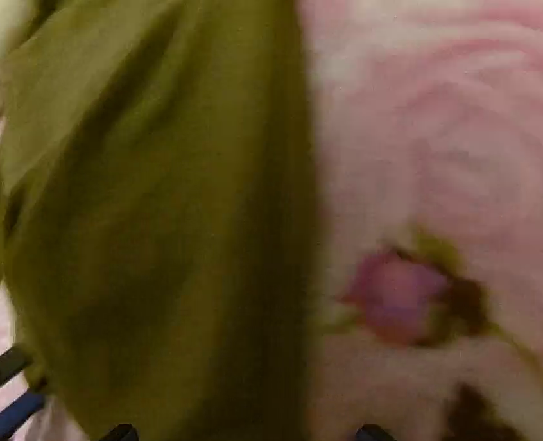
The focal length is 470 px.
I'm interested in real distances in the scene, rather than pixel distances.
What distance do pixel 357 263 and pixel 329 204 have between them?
0.024 meters

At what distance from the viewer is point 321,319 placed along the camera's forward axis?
147 millimetres

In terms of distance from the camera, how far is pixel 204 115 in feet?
0.660

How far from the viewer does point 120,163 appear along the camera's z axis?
0.219 meters

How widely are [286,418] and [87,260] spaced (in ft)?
0.380

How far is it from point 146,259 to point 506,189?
0.451 feet

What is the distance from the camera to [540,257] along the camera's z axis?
0.351ft

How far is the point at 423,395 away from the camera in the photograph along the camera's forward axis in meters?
0.118

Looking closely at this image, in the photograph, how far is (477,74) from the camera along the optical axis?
0.431 feet

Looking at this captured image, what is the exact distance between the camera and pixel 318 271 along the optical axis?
0.501ft

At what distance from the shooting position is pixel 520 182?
0.378 ft

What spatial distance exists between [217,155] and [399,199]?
0.258 ft

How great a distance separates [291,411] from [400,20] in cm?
14.0

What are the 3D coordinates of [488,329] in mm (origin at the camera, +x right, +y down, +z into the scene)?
(56, 26, 111)

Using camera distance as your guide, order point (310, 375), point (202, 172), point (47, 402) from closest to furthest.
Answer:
point (310, 375)
point (202, 172)
point (47, 402)

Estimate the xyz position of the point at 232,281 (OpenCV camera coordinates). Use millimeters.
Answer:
(-14, 21, 164)

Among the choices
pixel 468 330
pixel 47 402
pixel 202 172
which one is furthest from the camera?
pixel 47 402

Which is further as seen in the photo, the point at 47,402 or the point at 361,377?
the point at 47,402

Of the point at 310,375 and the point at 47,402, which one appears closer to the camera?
the point at 310,375

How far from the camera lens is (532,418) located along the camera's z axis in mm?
97

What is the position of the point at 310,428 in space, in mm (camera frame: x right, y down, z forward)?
(13, 64, 138)

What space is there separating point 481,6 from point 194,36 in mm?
139

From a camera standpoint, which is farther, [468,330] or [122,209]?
[122,209]
